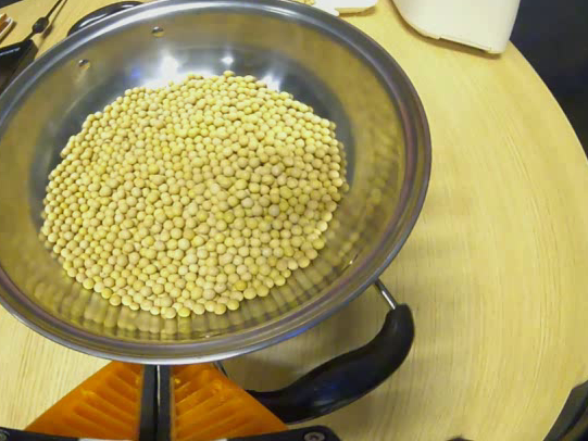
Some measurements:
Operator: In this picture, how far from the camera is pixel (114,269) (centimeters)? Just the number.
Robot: 15.7
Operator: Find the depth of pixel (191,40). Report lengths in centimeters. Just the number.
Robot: 19.3
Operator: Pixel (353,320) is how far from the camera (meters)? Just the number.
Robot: 0.185
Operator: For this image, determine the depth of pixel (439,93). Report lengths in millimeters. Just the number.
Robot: 265
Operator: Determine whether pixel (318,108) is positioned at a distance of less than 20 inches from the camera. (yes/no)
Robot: yes
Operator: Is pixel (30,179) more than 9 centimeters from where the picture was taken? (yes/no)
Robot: yes
